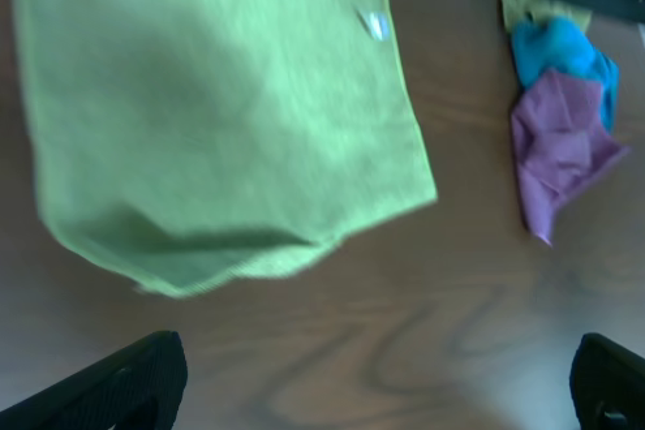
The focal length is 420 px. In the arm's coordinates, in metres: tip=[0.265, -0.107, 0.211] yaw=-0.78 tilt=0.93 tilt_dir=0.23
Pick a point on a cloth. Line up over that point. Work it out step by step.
Cloth: pixel (224, 132)
Going straight down, the gripper lands at: (166, 335)
Offset right in the picture ≈ 0.020 m
Offset up in the picture ≈ 0.149 m
Picture right, in the arm's axes = (cos(yaw), sin(yaw)) = (cos(-0.78), sin(-0.78)) = (0.711, -0.703)
Picture up, in the arm's axes = (-sin(yaw), cos(yaw)) = (0.703, 0.711)
Move = offset right × picture right + offset up × picture up = 0.020 × (0.711, -0.703) + 0.149 × (0.703, 0.711) = (0.119, 0.092) m
Goal = tip + move = (0.265, -0.107) + (0.119, 0.092) = (0.384, -0.015) m
Length of the move = √(0.119² + 0.092²) = 0.150 m
Lined up to begin with (within 0.02 m)? 0.150 ≥ 0.02, so no
